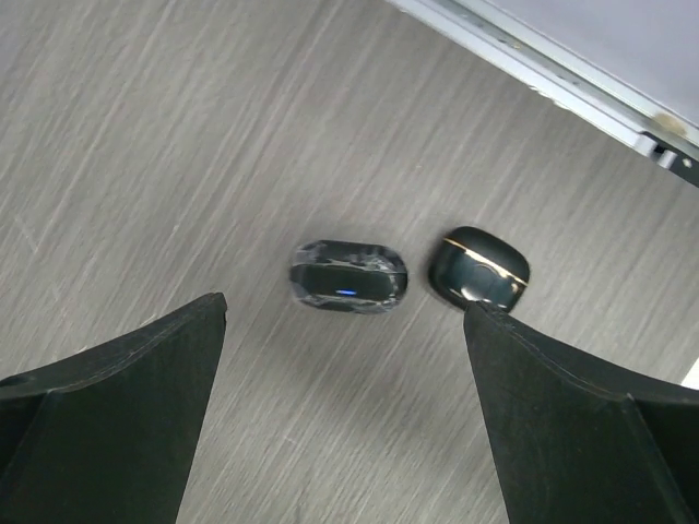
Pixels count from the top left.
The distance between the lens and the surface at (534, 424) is 9.5 centimeters.
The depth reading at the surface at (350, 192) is 25.4 centimeters.
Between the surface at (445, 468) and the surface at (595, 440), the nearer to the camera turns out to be the surface at (595, 440).
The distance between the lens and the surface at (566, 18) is 23.2 centimeters.
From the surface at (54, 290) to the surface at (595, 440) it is 29.9 centimeters.
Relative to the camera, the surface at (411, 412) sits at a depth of 25.5 centimeters.
